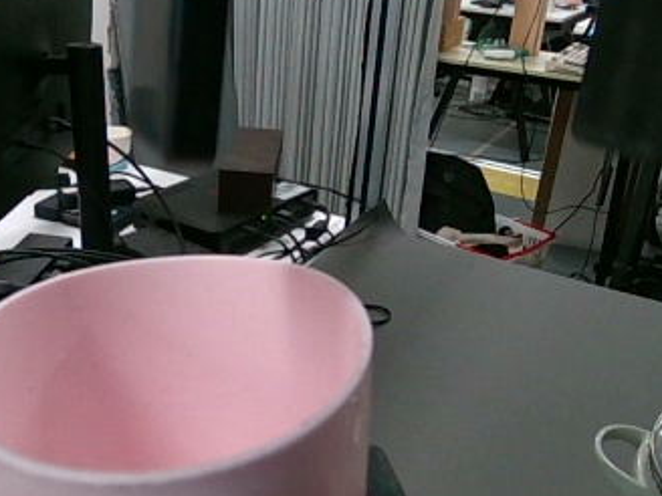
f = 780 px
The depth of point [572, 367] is 949 millimetres.
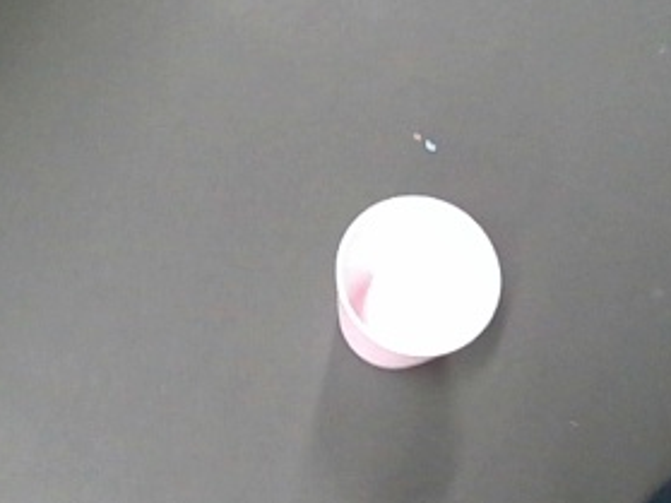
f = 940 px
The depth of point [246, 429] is 477 millimetres.
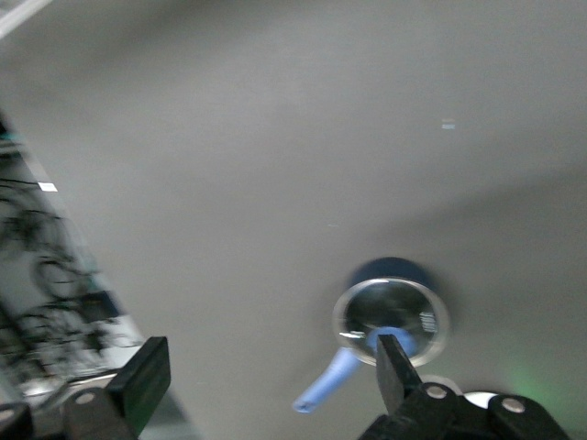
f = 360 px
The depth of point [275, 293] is 695 millimetres.
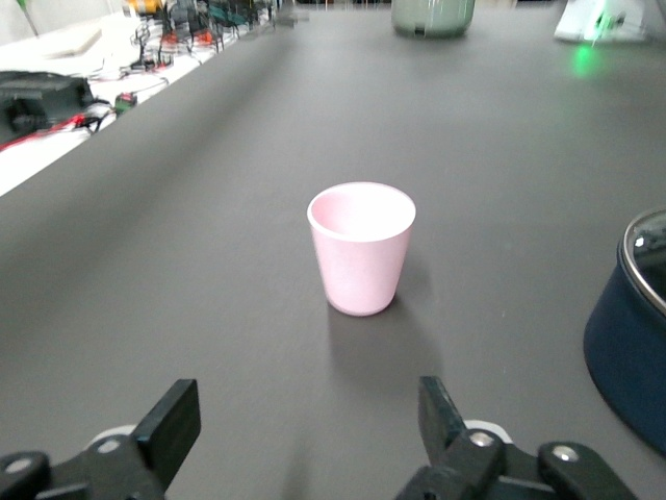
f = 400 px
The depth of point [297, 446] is 236 millimetres.
